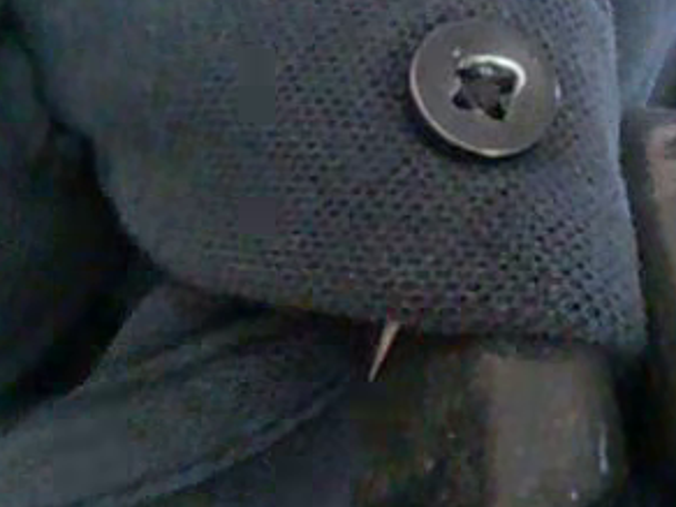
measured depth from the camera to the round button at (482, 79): 7 cm
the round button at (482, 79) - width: 1 cm
